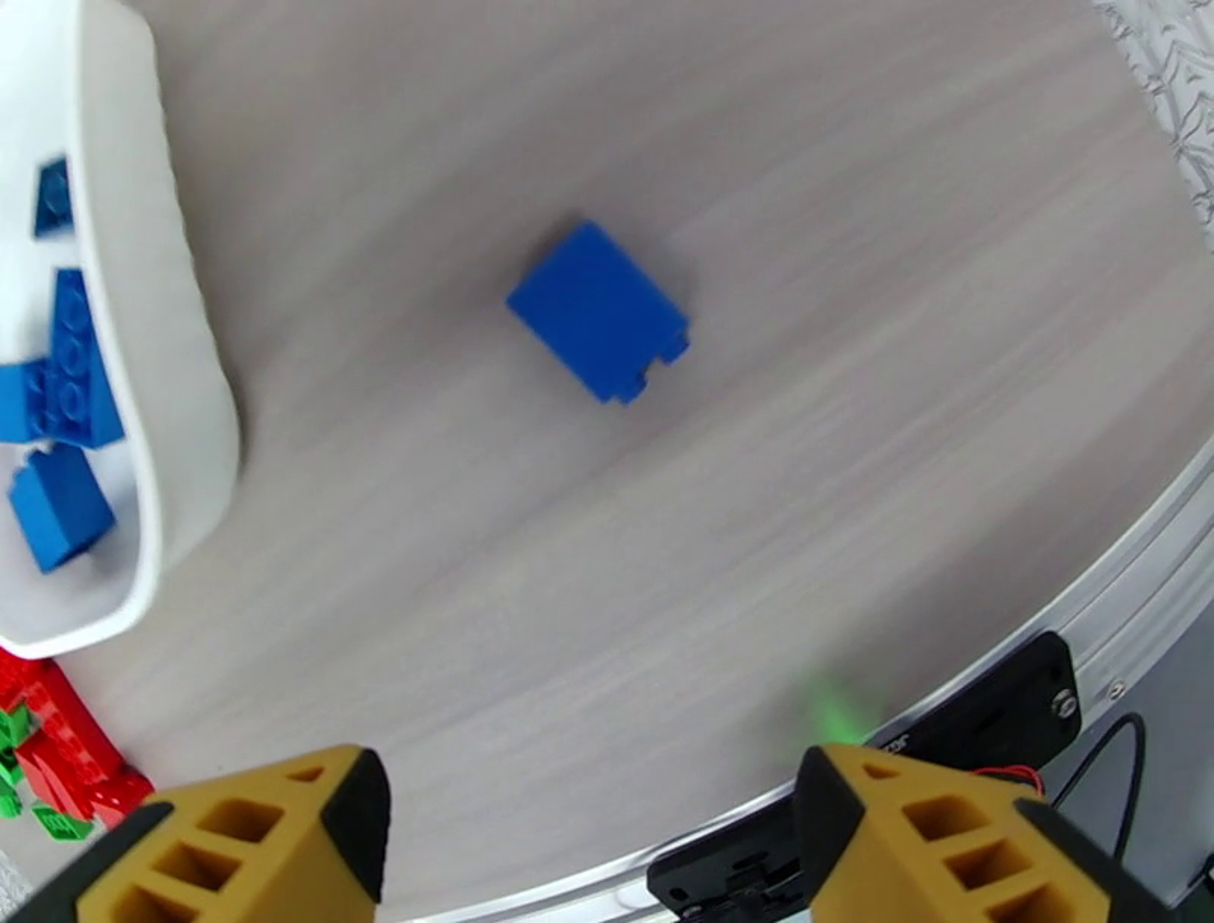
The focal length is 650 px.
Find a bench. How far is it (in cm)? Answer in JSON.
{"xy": [789, 154], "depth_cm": 16.1}
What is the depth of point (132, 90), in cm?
13.1
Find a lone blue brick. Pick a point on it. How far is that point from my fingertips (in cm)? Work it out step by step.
Where the fingertips would meet: pixel (617, 788), depth: about 9.0 cm
Lone blue brick: pixel (600, 313), depth: about 16.0 cm
Ahead = object depth - fingertip depth = 16.0 - 9.0 = 7.0 cm
Right of the fingertips: about -0.3 cm
Down from the fingertips: about -8.9 cm
Total distance = sqrt(ahead^2 + right^2 + down^2) = sqrt(7.0^2 + (-0.3)^2 + (-8.9)^2) = 11.3 cm
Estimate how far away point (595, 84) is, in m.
0.159
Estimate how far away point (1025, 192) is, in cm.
15.8
